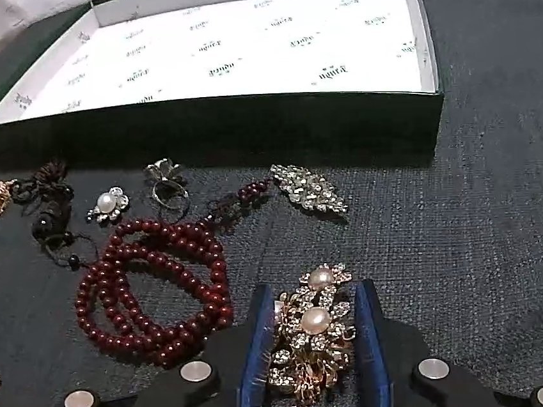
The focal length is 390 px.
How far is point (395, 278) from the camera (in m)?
0.14
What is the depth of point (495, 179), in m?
0.17
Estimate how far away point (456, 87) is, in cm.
21.2
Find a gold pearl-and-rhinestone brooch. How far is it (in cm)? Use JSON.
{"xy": [314, 319], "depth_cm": 12.5}
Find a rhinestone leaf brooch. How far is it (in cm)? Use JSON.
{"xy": [309, 186], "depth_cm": 16.9}
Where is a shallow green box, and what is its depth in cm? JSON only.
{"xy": [207, 138], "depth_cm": 19.0}
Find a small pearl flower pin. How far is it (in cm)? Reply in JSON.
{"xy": [108, 206], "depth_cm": 17.9}
